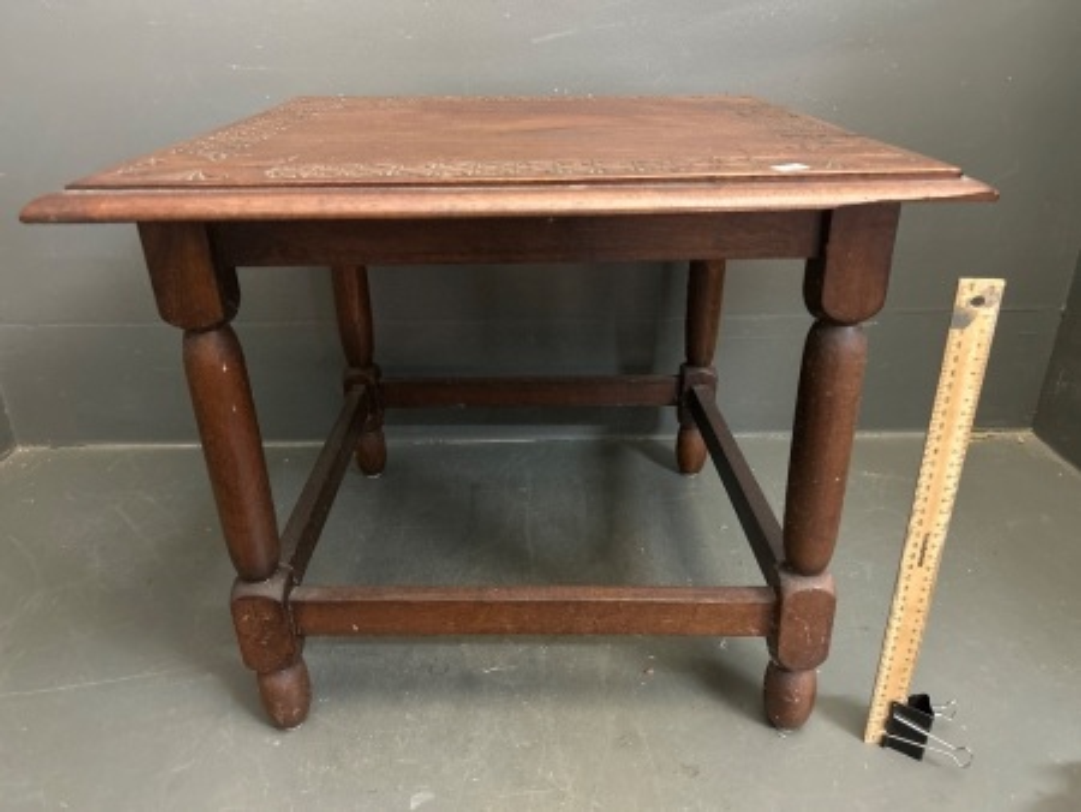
(1) How far away does the carved table top sit from the point where this was shot?
Solution: It's roughly 67.9 cm from the lens.
(2) Find the distance between pixel column 647, row 596 and the camera.
Solution: Somewhere near 77.9 cm.
(3) Tell me whether pixel column 174, row 44 is closer to the camera than the yellow measuring ruler. (yes/no)
Solution: No.
(4) Distance, the yellow measuring ruler located at column 935, row 491 to the carved table top located at column 505, row 162?
Solution: Estimated: 33.2 cm.
